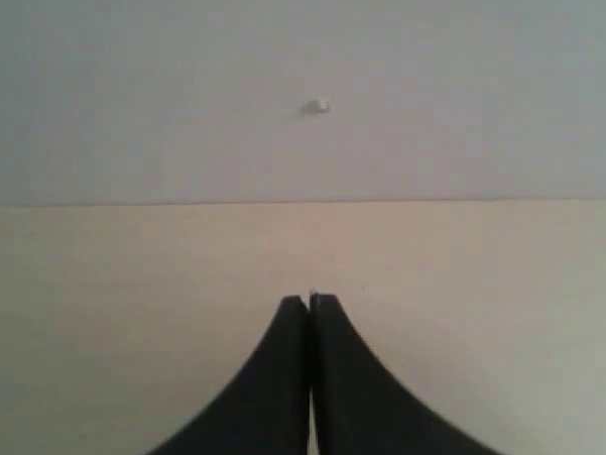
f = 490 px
<question>Depth estimate for point 166,285, please.</question>
<answer>approx. 44.6 cm</answer>
<question>what is distance of point 559,349 to the camera</question>
<answer>approx. 48.2 cm</answer>
<question>Point 471,191 vs point 352,395: is the first one farther from the camera? (Y/N)</question>
<answer>Y</answer>
<question>depth from camera for point 39,144</question>
<answer>approx. 42.5 cm</answer>
